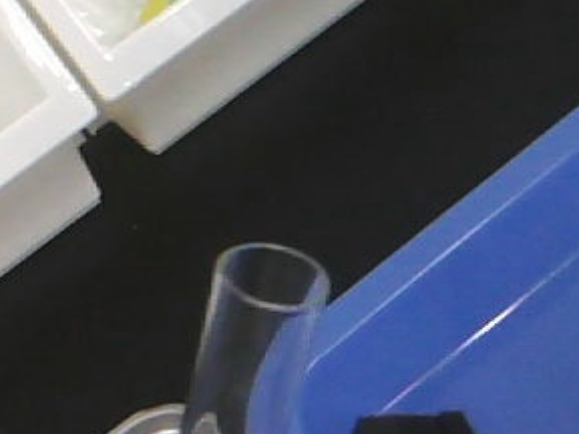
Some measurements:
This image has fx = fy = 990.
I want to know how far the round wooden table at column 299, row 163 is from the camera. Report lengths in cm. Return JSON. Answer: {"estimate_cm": null}
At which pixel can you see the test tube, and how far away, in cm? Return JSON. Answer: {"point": [252, 384], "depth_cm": 15.9}
